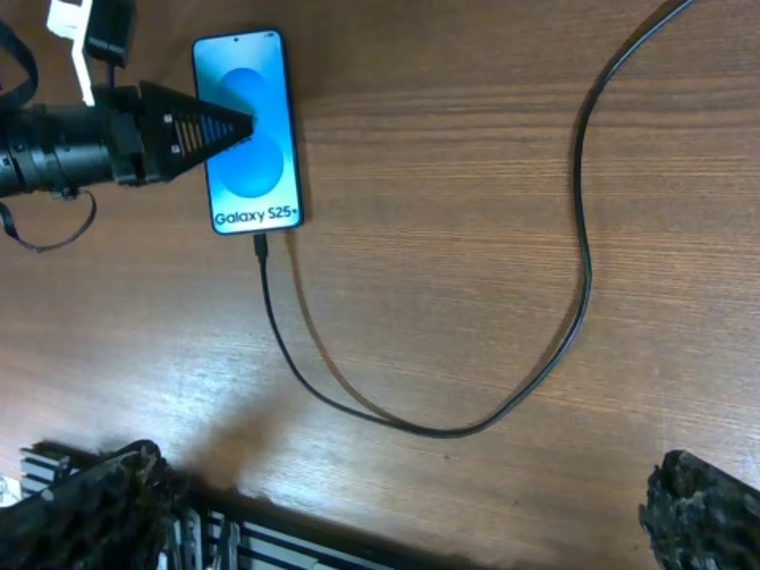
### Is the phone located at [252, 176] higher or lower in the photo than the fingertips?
Higher.

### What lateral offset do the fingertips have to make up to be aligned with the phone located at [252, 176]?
13.5cm to the left.

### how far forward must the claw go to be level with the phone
Roughly 34.3cm.

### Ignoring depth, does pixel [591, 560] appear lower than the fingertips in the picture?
Yes.

